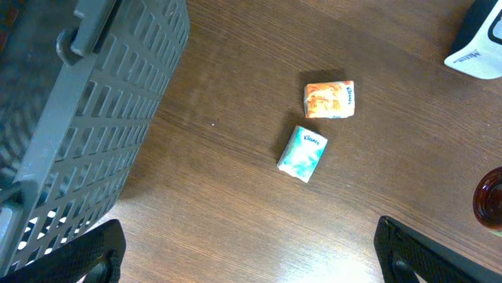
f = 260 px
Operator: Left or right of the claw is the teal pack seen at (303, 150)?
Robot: For the teal pack seen at (303, 150), it's right.
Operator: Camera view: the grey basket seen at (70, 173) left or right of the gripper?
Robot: Left!
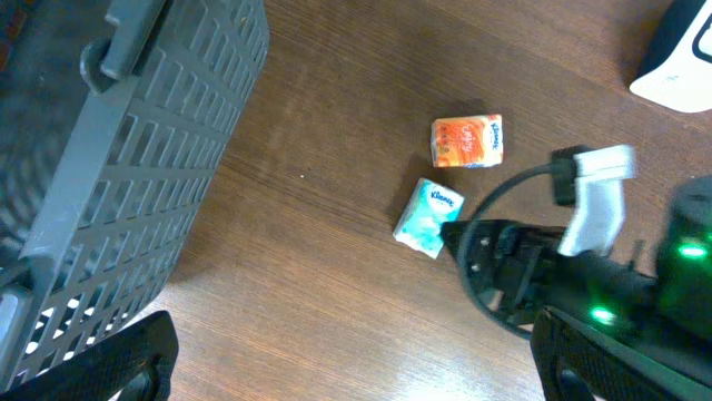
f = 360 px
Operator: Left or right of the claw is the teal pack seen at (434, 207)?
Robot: For the teal pack seen at (434, 207), it's right.
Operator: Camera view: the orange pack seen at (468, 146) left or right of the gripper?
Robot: Right!
